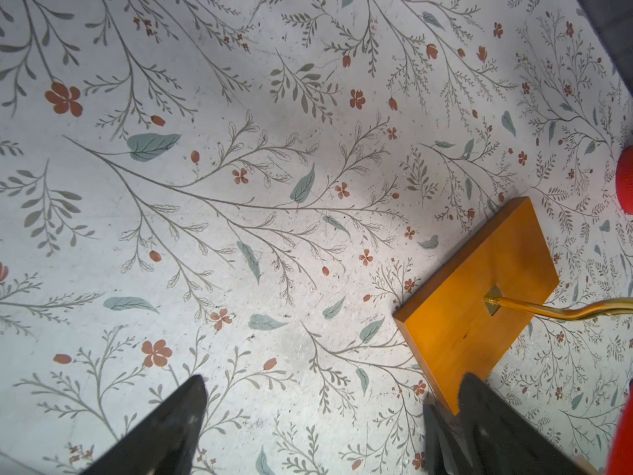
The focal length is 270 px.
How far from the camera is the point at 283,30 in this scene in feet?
0.714

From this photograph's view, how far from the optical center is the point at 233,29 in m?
0.206

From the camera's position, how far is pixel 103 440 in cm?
18.6

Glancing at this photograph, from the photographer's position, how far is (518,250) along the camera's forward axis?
29.0cm

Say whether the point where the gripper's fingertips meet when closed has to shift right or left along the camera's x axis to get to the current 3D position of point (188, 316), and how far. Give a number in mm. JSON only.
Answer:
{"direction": "left", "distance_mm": 98}

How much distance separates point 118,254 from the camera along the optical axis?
0.186 metres

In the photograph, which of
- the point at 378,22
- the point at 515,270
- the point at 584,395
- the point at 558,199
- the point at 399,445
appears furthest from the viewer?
the point at 584,395

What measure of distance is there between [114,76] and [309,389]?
26.2 cm

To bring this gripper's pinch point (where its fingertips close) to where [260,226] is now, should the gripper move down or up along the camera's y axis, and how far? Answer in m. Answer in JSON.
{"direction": "up", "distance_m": 0.059}

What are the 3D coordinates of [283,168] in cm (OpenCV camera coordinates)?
(-2.6, -5.3, 22.1)

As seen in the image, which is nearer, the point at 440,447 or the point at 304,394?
the point at 304,394

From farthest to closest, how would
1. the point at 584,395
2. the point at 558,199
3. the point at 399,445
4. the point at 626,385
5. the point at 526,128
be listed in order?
the point at 626,385 > the point at 584,395 > the point at 558,199 > the point at 526,128 > the point at 399,445

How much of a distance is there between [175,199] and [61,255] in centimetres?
7.2

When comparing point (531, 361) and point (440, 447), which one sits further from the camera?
point (531, 361)

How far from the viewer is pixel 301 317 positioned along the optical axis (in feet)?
0.754

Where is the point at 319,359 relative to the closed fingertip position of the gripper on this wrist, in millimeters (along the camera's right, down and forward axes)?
(-1, 50, 143)

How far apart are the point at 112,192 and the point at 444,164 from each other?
290mm

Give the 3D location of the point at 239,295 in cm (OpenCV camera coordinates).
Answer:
(-6.0, 4.3, 21.3)

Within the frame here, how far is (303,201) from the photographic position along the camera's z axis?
0.228m

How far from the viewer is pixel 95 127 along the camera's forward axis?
18.0 centimetres

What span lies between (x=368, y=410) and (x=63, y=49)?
34.6 cm

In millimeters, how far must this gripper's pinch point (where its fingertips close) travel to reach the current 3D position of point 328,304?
144

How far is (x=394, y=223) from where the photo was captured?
0.258 m

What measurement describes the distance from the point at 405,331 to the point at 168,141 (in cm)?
24.6

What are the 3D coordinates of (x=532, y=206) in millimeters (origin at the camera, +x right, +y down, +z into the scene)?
(254, -34, 297)

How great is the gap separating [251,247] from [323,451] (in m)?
0.185

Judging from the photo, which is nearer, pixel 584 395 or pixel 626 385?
pixel 584 395
